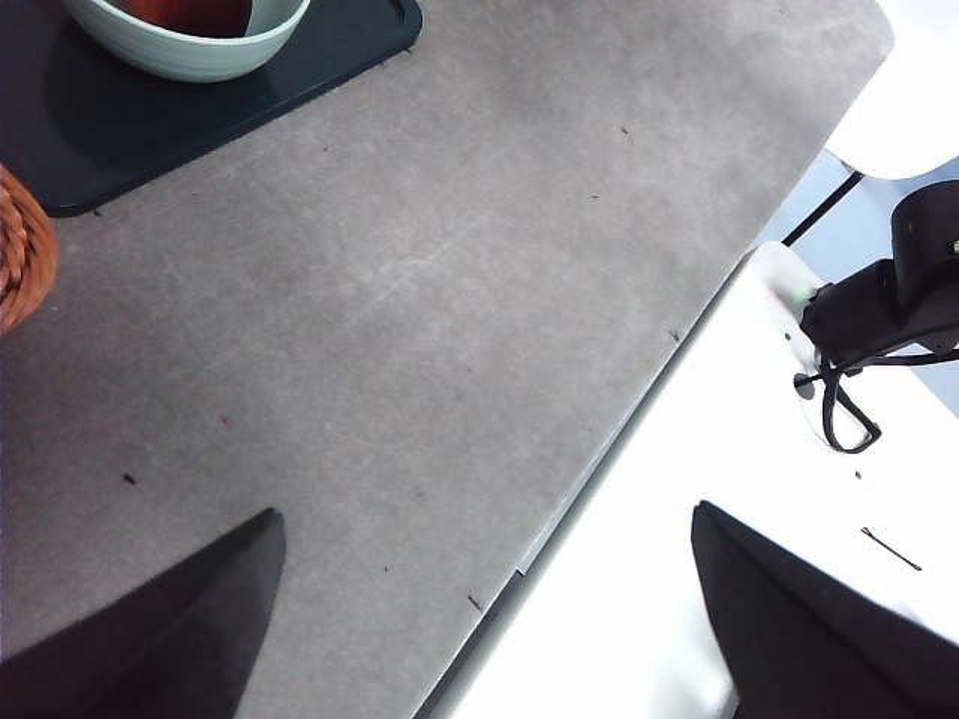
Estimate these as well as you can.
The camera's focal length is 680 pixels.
**Question:** I'm aiming for the bowl near (194, 45): left or right from here?
**Answer:** Left.

**Question:** Vertical offset of the bowl near (194, 45) w.r.t. gripper axis, gripper frame.
**Answer:** Up by 9.5 cm.

